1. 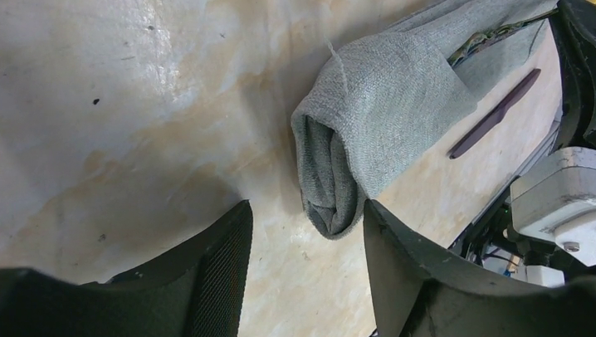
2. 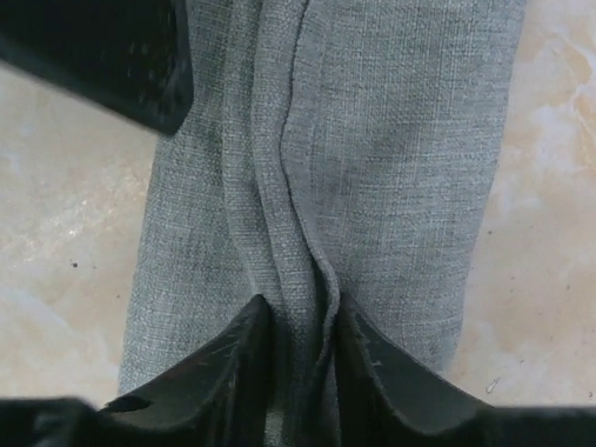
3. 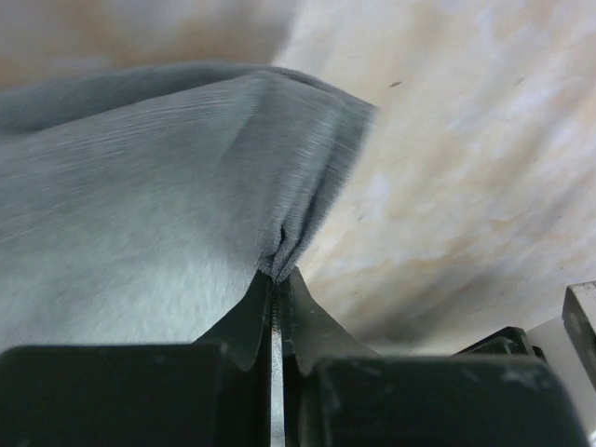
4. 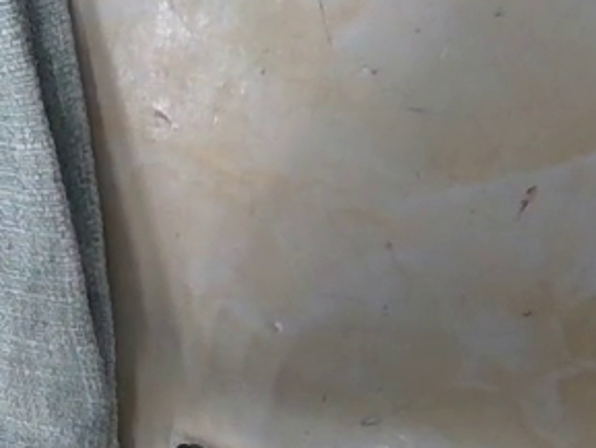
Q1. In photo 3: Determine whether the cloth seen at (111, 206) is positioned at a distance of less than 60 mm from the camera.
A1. no

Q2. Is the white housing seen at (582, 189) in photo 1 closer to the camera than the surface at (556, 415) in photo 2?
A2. no

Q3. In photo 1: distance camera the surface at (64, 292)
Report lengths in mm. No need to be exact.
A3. 39

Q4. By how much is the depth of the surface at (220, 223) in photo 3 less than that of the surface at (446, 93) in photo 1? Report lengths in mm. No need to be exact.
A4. 32

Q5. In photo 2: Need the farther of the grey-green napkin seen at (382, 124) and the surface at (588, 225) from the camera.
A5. surface at (588, 225)

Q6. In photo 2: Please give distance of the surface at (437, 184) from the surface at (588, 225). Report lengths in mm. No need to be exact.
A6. 67

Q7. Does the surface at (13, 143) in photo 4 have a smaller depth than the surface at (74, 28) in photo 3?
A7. no

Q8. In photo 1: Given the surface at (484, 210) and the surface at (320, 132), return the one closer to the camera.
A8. surface at (320, 132)

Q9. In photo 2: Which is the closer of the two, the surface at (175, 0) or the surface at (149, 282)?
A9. surface at (175, 0)

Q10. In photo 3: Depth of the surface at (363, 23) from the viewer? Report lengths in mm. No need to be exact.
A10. 121

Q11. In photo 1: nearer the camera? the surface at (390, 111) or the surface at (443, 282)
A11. surface at (443, 282)

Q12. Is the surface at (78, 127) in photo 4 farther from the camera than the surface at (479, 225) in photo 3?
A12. no

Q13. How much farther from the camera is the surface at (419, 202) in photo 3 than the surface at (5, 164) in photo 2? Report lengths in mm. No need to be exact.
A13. 36

